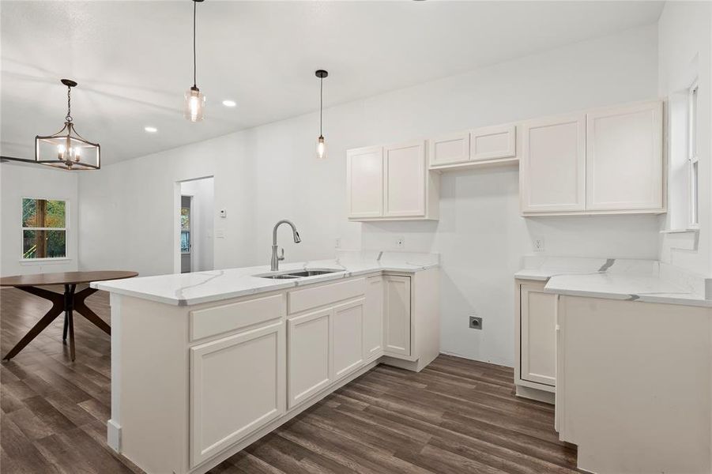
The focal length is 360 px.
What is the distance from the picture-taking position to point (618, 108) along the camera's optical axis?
2389 millimetres

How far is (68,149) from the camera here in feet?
11.6

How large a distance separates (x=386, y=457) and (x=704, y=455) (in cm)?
138

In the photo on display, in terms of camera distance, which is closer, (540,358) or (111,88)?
(540,358)

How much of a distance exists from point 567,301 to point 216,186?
4.89 meters

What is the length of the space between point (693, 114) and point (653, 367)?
1.49 m

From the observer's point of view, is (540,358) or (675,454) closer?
(675,454)

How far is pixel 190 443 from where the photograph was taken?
156cm

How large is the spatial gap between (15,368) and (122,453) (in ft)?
6.64

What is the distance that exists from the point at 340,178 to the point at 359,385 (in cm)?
227

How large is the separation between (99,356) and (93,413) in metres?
1.25

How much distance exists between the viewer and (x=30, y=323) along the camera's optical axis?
4320mm

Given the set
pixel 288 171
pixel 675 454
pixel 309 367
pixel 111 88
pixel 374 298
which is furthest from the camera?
pixel 288 171

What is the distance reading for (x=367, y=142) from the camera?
387cm

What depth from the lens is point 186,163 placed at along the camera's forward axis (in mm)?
5859

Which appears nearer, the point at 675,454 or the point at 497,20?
the point at 675,454

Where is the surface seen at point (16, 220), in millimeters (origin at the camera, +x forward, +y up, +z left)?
(7473, 358, 7135)

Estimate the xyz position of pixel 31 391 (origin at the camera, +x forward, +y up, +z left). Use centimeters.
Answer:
(254, -111, 233)

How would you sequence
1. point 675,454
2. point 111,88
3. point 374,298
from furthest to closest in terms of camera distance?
point 111,88, point 374,298, point 675,454

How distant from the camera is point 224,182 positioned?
5242 millimetres

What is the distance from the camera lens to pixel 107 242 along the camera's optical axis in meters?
7.54

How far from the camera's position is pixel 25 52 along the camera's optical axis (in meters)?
2.89

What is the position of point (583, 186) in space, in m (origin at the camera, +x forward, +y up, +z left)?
(2.49, 0.35, -1.60)
